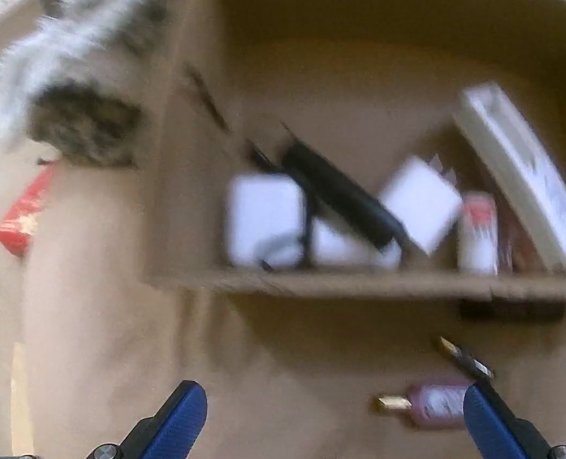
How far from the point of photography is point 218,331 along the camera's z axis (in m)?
0.176

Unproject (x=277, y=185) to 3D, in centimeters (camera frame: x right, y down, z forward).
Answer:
(-0.4, -2.5, 18.9)

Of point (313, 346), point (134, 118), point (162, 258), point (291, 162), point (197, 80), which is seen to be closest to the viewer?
point (162, 258)

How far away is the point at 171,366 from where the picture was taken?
0.169 metres

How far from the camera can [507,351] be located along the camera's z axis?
0.517 feet

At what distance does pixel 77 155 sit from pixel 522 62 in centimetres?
36.6

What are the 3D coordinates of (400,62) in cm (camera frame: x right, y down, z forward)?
(7.9, -12.7, 21.3)

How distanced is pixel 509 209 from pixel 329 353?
0.462ft

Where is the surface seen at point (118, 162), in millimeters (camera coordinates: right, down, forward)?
(-130, -57, 237)

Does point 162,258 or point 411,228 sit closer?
point 162,258

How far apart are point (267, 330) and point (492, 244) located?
0.463 ft

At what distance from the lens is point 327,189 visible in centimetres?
17.9

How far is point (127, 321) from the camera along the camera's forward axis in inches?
7.20

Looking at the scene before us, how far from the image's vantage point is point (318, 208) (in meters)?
0.185

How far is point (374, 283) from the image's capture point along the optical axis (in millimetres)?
101

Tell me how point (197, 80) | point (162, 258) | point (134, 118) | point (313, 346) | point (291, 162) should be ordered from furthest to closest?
point (134, 118), point (291, 162), point (313, 346), point (197, 80), point (162, 258)

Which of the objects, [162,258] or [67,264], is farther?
[67,264]

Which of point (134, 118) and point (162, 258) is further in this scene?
point (134, 118)

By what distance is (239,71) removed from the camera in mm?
219

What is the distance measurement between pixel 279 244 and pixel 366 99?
0.117 m

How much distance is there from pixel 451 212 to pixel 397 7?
0.142 meters

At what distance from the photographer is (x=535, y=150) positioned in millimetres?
163

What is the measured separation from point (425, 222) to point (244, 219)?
0.100m
